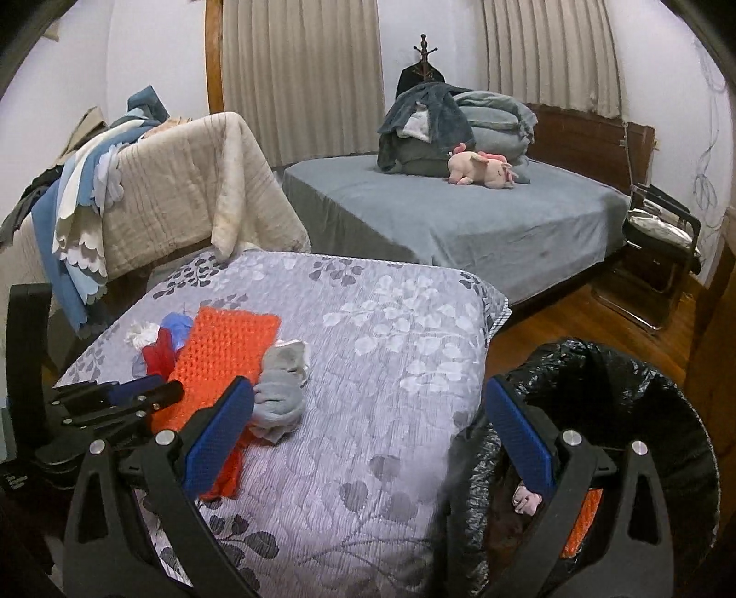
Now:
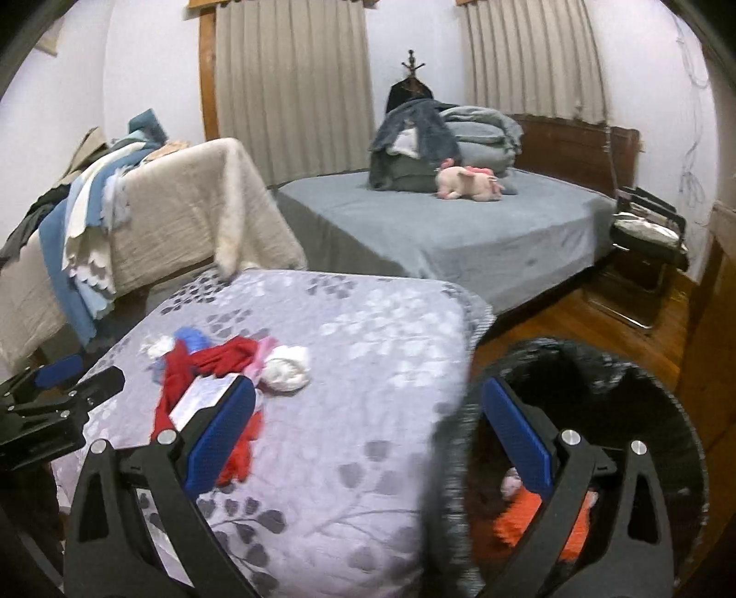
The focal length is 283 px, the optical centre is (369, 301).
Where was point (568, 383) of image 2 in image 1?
[595, 391]
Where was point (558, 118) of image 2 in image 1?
[573, 110]
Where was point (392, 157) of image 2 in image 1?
[402, 140]
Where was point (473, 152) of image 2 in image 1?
[486, 138]
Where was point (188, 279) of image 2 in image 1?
[184, 261]
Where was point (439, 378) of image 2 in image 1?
[457, 382]
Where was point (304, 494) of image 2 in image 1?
[299, 515]
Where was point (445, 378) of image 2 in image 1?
[464, 382]
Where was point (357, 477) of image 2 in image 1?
[360, 498]
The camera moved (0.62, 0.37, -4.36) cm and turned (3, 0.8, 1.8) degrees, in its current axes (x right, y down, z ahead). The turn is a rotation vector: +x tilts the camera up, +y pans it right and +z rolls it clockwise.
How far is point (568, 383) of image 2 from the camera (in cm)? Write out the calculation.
In image 1: (595, 391)
Lens distortion: too large to triangulate
Estimated depth: about 24.7 cm
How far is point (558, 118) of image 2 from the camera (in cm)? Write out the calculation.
In image 1: (573, 110)
Lens distortion: too large to triangulate
Estimated depth: about 154.5 cm
